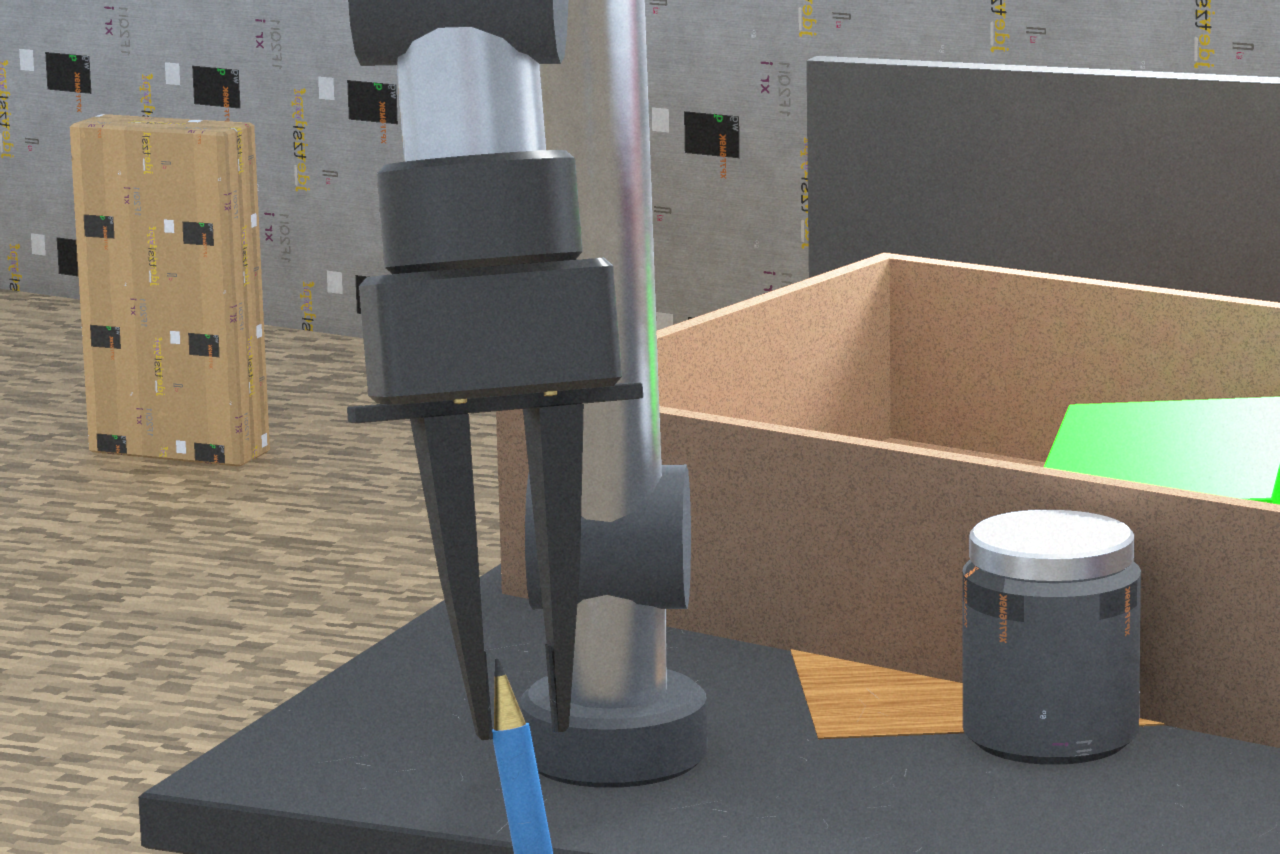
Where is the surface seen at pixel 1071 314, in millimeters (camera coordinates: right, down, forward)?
(264, -69, 2381)

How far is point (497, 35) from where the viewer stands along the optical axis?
1.434m

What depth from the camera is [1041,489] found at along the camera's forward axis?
6.422ft

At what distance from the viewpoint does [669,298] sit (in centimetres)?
575.1

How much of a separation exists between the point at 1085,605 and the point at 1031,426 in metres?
0.559

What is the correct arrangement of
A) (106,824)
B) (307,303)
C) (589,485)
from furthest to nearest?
1. (307,303)
2. (106,824)
3. (589,485)

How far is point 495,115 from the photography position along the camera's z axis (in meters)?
1.434

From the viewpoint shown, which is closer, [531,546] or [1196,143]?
[531,546]

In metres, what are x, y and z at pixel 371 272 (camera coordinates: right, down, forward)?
(-0.417, -0.240, 6.049)

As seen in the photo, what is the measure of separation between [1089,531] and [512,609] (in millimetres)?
391

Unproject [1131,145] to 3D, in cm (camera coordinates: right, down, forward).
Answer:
(32.6, -18.7, 258.6)

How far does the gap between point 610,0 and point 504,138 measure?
1.046 ft

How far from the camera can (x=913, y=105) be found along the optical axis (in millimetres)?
2640

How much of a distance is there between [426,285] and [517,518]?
74.6cm

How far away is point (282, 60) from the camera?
6.050m

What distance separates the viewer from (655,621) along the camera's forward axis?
1882 mm

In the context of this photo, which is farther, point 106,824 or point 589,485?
point 106,824

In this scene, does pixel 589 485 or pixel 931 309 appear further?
pixel 931 309

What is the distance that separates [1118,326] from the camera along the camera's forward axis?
2.363 meters

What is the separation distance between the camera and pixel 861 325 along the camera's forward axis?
243.4 centimetres

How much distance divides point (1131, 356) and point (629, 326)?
62.8cm

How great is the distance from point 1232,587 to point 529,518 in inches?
13.68

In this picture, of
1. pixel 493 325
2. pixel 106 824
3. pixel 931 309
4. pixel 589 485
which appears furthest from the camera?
pixel 106 824
